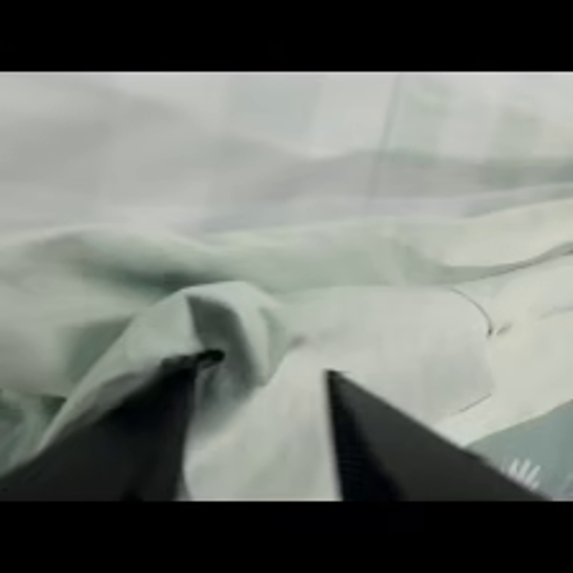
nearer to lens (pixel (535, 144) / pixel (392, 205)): Pixel (392, 205)
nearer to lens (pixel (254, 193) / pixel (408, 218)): Pixel (254, 193)
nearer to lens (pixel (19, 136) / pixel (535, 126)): Pixel (19, 136)
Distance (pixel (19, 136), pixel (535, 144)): 0.27 metres
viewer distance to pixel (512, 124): 0.31 metres
